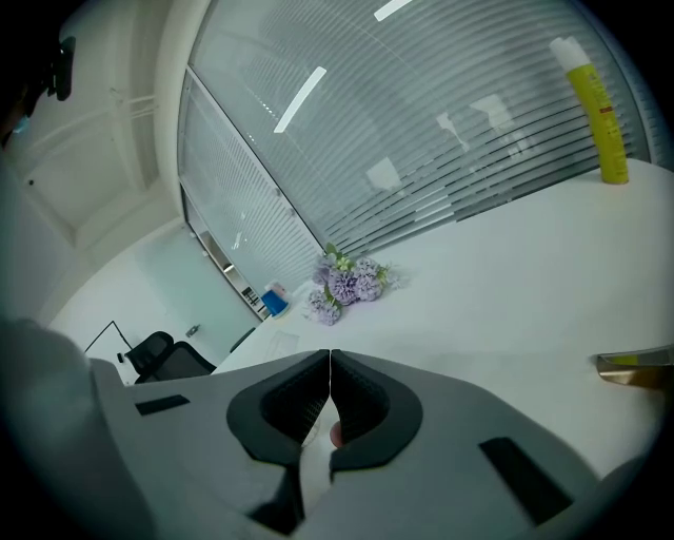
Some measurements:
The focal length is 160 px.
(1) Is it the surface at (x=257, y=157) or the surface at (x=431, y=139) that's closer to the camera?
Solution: The surface at (x=431, y=139) is nearer.
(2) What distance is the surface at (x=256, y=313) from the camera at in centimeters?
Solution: 212.5 cm.
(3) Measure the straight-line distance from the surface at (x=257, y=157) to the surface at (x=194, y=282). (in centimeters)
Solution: About 201.2 cm, straight-line.
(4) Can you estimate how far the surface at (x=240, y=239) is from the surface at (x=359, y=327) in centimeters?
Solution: Straight line: 104.4 cm.
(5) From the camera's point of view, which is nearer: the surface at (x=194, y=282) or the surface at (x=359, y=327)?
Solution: The surface at (x=359, y=327) is the nearer one.
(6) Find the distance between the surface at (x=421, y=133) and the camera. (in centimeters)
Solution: That's 25.5 cm.
